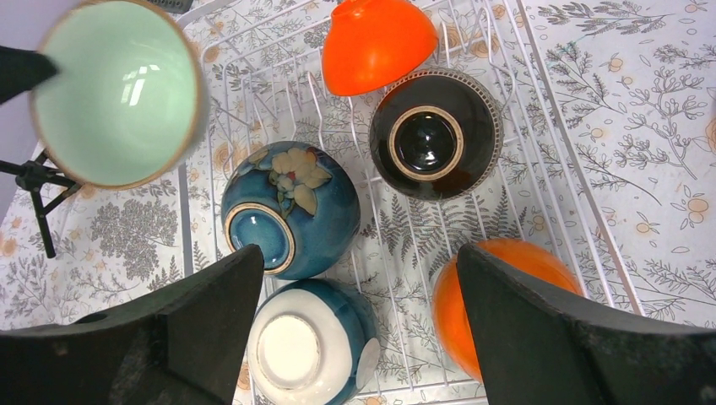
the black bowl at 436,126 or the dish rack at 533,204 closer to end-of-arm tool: black bowl
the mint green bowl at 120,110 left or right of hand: left
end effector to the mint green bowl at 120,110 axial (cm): 13.0
